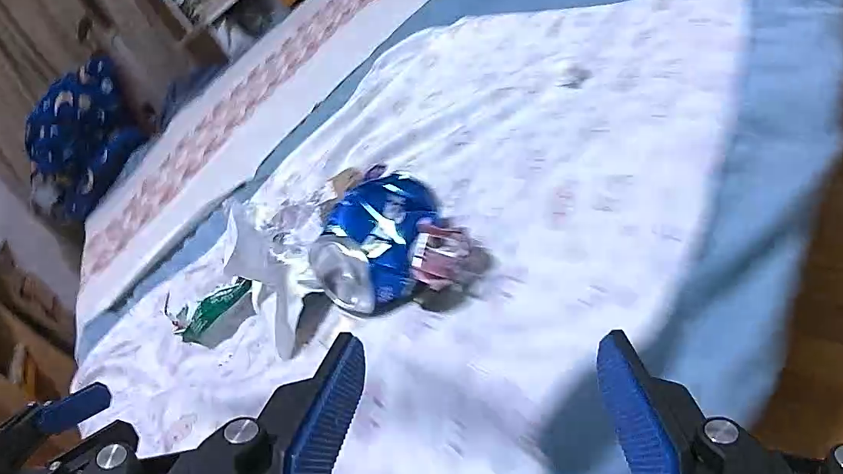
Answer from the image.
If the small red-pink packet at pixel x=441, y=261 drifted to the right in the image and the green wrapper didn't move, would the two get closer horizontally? no
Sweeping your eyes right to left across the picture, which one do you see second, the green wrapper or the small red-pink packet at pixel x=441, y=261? the green wrapper
